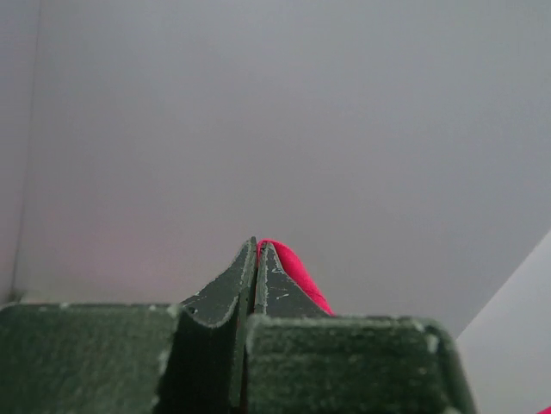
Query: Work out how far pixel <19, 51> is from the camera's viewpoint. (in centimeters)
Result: It's about 49.4 centimeters away.
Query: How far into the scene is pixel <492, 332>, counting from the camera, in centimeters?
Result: About 92.8 centimeters.
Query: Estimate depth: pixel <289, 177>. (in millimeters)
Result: Estimated at 711 millimeters.
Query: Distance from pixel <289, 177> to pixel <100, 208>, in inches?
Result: That's roughly 15.5 inches.
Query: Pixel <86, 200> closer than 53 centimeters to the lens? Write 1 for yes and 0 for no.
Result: 0
